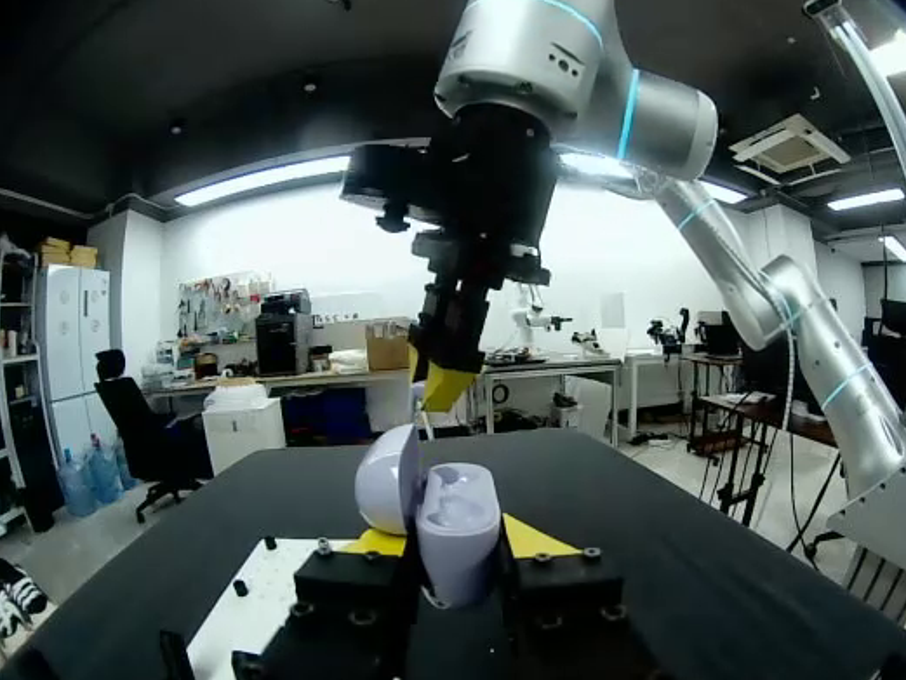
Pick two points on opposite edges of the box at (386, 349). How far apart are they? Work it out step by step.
True span ~ 33.0 cm
Edges: (386, 320), (386, 369)
Span in the image = 369 - 320 = 49 px
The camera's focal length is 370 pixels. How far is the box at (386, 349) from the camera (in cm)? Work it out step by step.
Distance from the camera = focal length * true span / span in the image = 370 * 33.0 / 49 = 249.2 cm
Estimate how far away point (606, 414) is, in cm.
275.7
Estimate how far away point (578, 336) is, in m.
2.53
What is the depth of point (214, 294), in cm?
286.6
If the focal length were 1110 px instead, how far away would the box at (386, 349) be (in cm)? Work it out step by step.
Distance from the camera = focal length * true span / span in the image = 1110 * 33.0 / 49 = 747.6 cm
